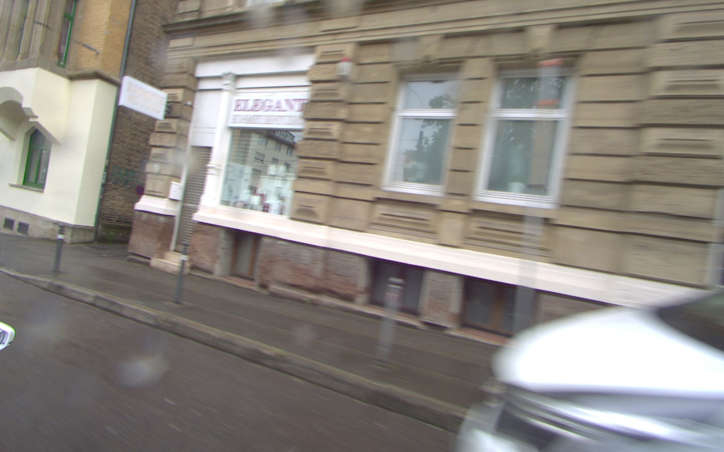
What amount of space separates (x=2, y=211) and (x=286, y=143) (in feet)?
31.8

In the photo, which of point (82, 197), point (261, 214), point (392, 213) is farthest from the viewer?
point (82, 197)

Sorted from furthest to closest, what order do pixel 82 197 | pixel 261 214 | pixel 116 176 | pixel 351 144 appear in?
1. pixel 116 176
2. pixel 82 197
3. pixel 261 214
4. pixel 351 144

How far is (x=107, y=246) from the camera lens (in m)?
11.0

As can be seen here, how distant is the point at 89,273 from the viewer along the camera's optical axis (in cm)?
716

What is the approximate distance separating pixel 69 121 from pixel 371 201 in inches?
403

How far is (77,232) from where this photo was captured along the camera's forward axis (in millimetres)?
10441

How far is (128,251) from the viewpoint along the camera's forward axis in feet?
35.0

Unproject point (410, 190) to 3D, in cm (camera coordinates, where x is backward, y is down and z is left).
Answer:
(-642, -75, -80)

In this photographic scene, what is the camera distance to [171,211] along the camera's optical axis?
866 cm

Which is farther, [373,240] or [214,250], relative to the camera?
[214,250]

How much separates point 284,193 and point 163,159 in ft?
10.4

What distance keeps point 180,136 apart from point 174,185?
1096 millimetres

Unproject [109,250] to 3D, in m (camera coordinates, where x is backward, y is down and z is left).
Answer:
(-10.49, 0.39, 7.16)

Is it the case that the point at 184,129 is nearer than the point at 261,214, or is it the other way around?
the point at 261,214

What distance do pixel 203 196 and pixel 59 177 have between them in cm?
619

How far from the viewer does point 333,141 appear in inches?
266

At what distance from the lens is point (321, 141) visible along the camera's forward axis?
22.3ft

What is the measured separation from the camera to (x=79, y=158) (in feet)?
34.5

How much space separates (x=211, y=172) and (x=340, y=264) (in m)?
3.86

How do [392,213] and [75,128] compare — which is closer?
[392,213]

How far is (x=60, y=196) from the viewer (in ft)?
35.7

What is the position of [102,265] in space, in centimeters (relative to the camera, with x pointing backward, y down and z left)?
(-811, 62, 570)
